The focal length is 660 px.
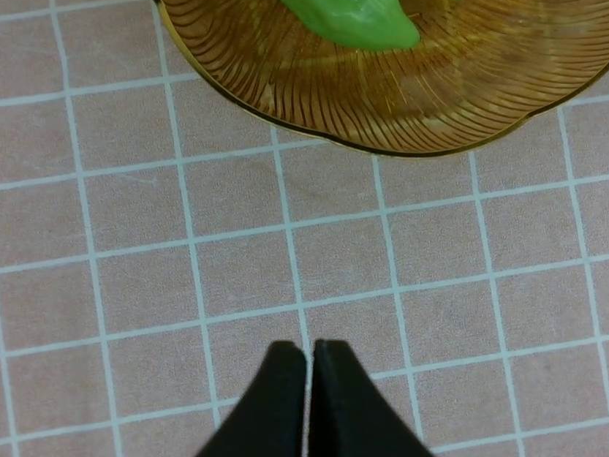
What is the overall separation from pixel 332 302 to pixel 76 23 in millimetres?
184

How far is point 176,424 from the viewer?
0.316m

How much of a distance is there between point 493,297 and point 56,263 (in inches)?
8.38

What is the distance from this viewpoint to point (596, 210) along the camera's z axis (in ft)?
1.096

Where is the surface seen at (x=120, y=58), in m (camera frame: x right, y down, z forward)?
(-0.089, -0.083, 0.320)

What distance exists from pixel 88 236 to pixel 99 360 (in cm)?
6.0

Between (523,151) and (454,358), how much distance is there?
0.109 meters

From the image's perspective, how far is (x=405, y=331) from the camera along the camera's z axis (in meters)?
0.324

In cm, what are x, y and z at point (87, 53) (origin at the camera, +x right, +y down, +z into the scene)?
(-10.5, -8.5, 31.9)

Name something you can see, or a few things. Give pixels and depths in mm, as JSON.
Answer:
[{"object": "desk", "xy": [43, 247], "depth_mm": 314}]

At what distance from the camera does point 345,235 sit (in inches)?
12.73

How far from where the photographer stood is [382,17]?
29.0cm

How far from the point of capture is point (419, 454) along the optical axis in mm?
80

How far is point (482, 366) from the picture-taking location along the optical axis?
0.327 meters

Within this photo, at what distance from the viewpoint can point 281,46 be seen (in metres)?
0.326
